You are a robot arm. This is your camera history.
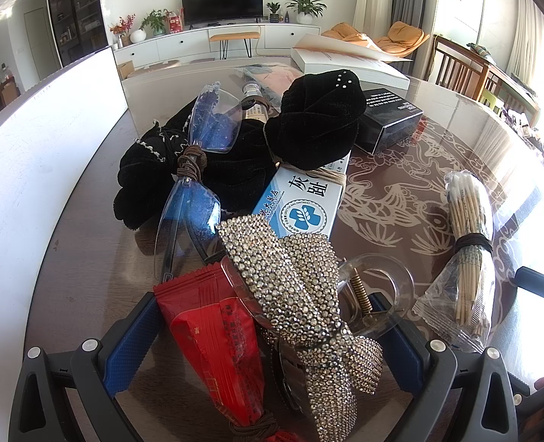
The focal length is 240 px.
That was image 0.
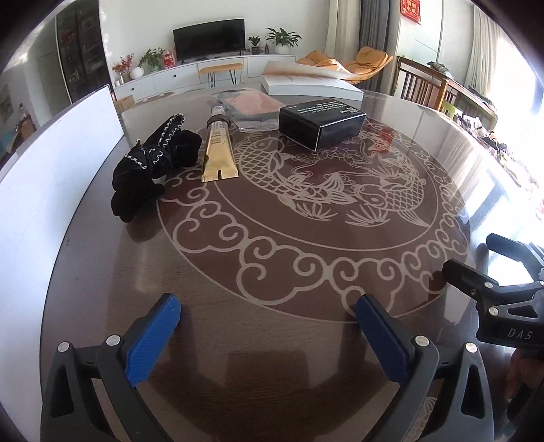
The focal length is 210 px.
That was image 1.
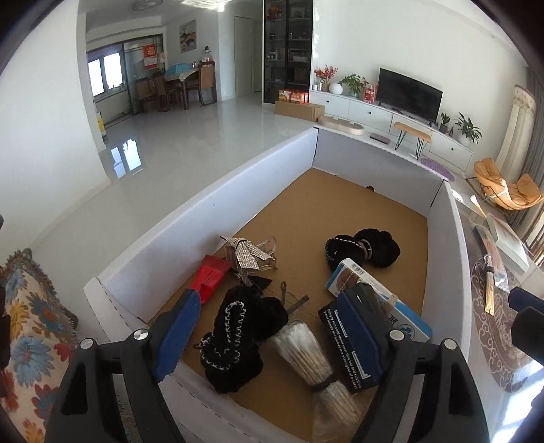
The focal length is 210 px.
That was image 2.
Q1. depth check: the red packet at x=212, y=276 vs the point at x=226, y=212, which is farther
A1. point at x=226, y=212

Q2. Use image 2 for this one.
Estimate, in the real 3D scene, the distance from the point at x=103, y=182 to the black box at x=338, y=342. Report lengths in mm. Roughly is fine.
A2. 1994

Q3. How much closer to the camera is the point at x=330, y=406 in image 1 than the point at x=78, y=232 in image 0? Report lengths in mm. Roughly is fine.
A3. 57

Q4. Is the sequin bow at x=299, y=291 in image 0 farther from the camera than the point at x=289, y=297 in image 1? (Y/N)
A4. N.

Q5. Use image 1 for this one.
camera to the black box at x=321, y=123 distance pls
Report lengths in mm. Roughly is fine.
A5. 184

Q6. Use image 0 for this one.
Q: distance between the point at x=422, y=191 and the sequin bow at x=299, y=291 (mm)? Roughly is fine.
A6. 169

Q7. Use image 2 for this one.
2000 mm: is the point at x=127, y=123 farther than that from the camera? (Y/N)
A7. Y.

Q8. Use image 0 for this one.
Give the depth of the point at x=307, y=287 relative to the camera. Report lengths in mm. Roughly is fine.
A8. 63

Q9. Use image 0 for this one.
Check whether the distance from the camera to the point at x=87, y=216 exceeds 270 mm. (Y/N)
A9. N.

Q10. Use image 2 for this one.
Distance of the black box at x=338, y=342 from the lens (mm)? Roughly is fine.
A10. 166

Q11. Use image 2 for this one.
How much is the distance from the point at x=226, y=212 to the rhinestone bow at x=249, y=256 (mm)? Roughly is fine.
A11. 83

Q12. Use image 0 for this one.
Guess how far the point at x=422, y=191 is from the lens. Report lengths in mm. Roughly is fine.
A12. 170

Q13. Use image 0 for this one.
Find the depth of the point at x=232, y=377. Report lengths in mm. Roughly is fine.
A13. 66

